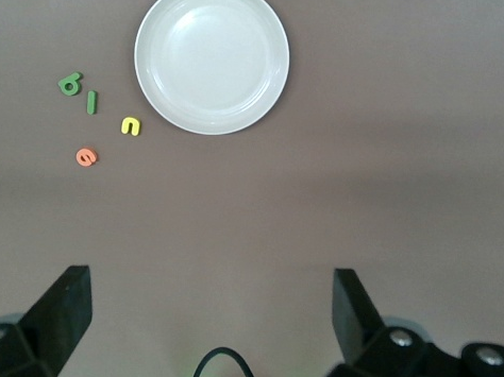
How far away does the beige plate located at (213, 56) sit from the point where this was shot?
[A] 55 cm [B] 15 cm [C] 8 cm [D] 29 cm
[A]
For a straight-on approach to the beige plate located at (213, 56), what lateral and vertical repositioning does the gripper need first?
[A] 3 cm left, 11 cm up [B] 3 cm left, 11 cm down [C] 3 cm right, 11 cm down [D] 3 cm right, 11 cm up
[A]
